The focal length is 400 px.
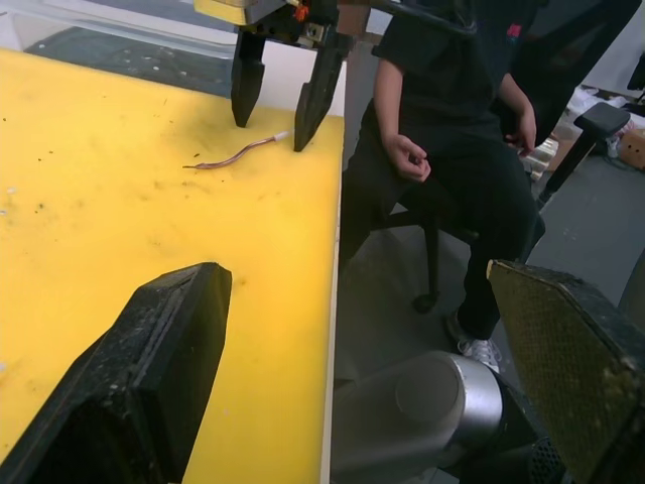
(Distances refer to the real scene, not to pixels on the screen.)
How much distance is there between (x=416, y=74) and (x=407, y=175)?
259 millimetres

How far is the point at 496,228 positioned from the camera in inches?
36.97

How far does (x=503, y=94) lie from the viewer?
1066 mm

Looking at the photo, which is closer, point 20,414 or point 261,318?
point 20,414

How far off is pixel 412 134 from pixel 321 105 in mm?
768

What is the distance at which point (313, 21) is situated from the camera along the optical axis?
0.827 feet

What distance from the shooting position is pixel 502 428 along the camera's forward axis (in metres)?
0.300

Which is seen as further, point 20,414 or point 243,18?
point 243,18

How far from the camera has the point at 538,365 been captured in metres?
0.079

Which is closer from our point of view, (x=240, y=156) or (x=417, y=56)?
(x=240, y=156)

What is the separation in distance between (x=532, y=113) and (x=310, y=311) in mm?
1089

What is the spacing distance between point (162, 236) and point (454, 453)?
264 millimetres

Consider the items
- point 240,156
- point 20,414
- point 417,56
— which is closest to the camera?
point 20,414

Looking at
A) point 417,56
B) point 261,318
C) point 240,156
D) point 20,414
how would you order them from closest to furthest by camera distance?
point 20,414 < point 261,318 < point 240,156 < point 417,56

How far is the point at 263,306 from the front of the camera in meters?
0.192

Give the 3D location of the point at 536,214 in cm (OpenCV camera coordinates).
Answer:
(47.5, -6.4, 88.6)

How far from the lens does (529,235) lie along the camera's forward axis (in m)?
0.900

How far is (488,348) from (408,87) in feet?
2.367

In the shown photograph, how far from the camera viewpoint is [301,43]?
26.1 centimetres

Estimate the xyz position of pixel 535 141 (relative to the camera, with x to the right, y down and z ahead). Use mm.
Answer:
(583, -279, 1090)

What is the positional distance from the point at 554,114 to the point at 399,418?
1.044 meters

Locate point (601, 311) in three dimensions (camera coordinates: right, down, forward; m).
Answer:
(0.048, 0.012, 0.069)

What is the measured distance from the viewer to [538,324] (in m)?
0.080
